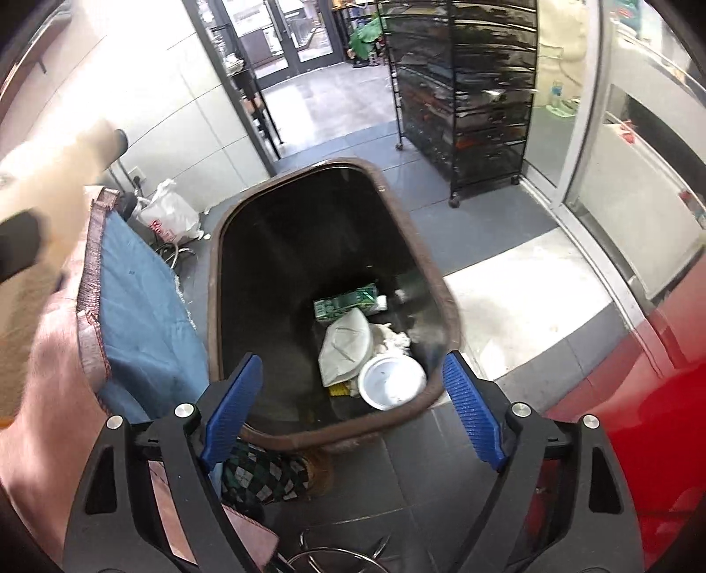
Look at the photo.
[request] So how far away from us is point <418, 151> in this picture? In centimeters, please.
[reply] It's about 114.5 cm away.
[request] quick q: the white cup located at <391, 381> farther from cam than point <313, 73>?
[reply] No
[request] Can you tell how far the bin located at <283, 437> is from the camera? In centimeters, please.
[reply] Estimated at 16.7 cm.
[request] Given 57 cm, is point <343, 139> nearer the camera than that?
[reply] No
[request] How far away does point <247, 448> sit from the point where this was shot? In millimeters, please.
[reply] The camera is 344 mm from point <247, 448>.
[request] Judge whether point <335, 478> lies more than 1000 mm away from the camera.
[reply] No
